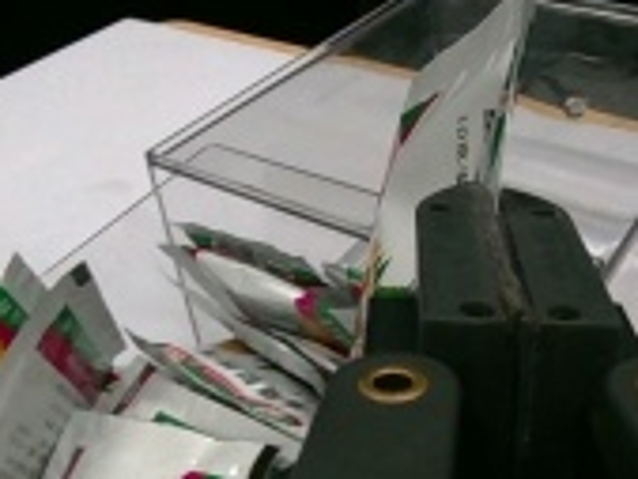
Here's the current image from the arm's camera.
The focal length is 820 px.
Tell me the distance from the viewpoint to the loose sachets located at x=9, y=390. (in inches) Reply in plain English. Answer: Along the camera's viewing axis, the loose sachets located at x=9, y=390 is 8.3 in out.
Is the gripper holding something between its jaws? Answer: Yes, a packet.
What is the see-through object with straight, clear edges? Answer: A clear plastic box.
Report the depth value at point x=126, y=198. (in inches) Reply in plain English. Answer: Point x=126, y=198 appears at a camera distance of 18.3 in.
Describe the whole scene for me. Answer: A dark gripper holds up a mostly white packet in front of a clear box on a white surface. More white packets with green and pink markings are piled in the lower left and beside the gripper. The background at the top is dark.
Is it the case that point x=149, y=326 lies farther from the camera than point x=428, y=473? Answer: Yes.
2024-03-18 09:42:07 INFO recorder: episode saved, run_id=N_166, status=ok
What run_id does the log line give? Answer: N_166
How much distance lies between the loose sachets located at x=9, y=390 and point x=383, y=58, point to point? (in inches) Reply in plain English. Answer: Measured in 3D, the distance from the loose sachets located at x=9, y=390 to point x=383, y=58 is 8.8 in.
